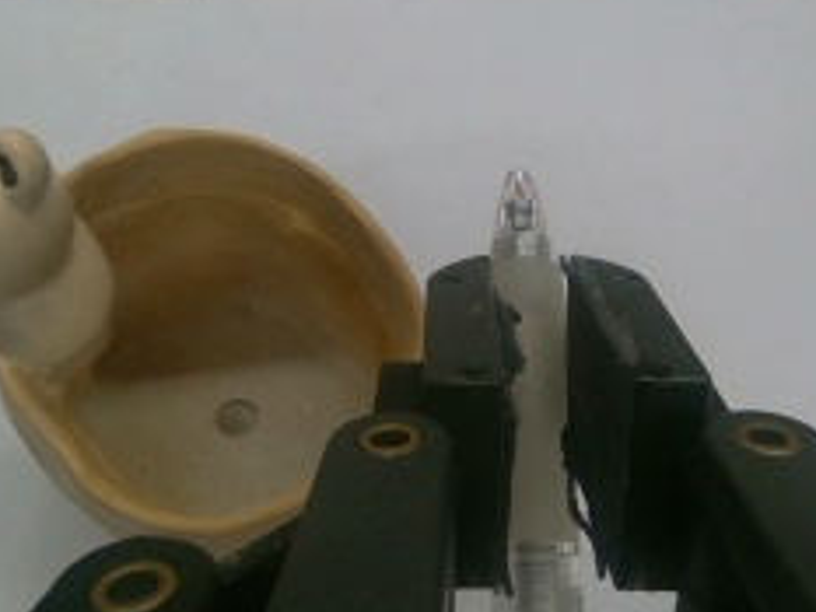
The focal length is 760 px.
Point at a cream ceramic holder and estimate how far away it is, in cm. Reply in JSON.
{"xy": [197, 351], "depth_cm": 19.4}
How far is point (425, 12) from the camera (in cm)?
28.3
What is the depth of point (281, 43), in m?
0.27
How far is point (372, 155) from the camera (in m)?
0.25
